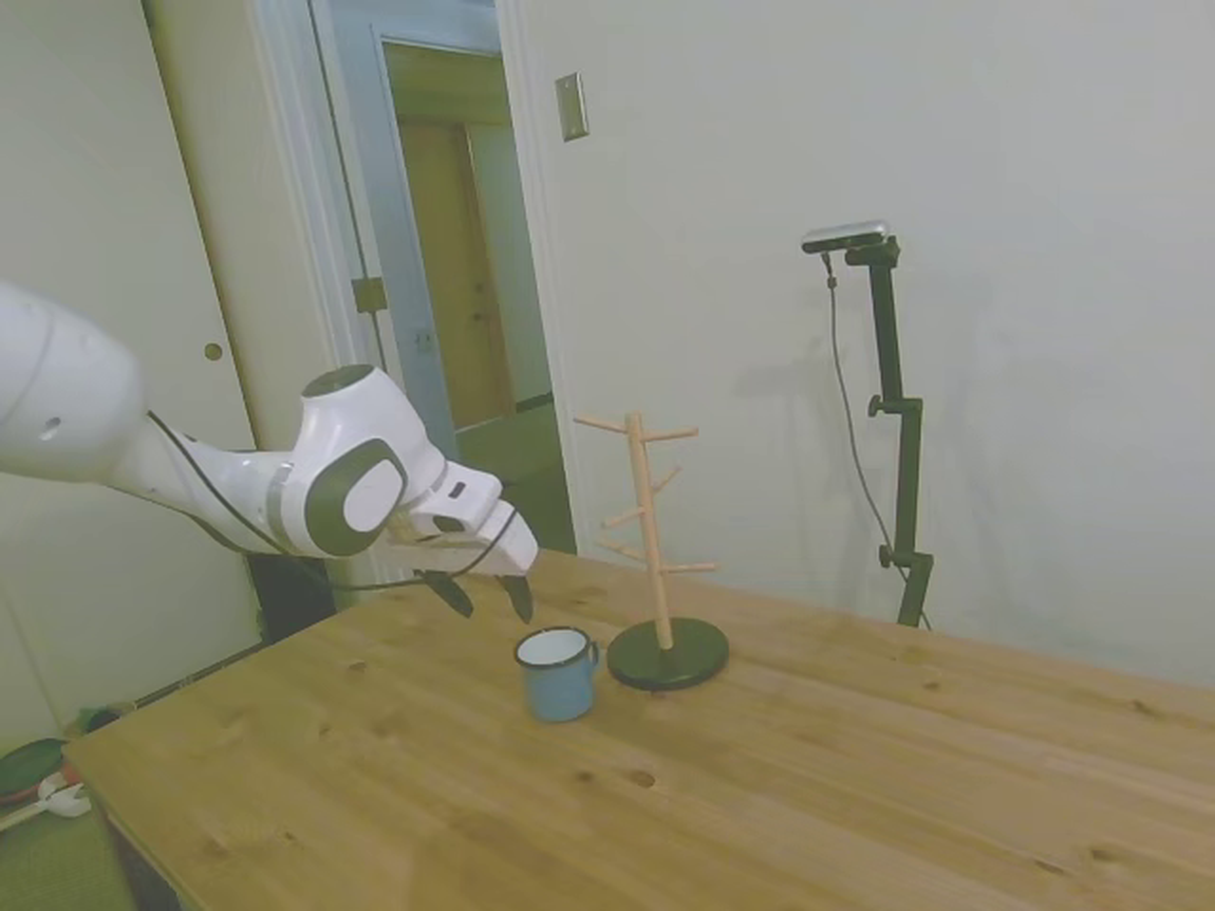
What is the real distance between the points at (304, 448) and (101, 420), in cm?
18.5
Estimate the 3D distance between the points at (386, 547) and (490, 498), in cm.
17.5
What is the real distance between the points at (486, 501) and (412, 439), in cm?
9.3
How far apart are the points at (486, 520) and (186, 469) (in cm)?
26.4
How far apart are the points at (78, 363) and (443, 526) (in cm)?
34.2
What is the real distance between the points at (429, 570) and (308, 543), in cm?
23.3
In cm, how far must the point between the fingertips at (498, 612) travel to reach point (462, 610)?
4.4
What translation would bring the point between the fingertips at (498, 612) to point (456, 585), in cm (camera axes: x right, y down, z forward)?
-4.9, -3.2, -0.3
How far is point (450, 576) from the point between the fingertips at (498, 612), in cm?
7.0
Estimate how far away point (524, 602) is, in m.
0.834
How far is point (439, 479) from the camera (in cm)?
73.1
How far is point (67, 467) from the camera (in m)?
0.466
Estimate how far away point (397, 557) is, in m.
0.834
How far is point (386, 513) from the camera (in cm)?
65.7
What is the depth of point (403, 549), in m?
0.818
